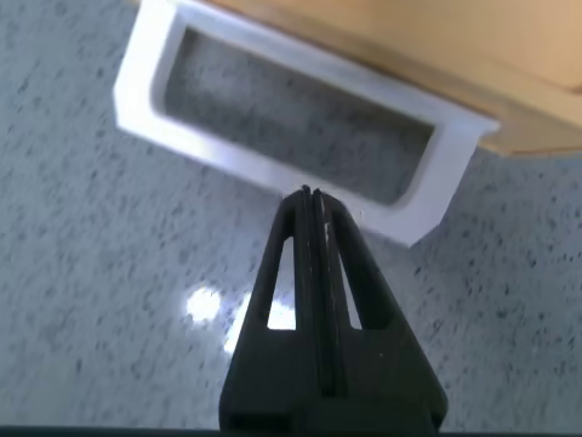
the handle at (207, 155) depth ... 6.4 in.
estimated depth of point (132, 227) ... 8.2 in.
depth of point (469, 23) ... 4.9 in.
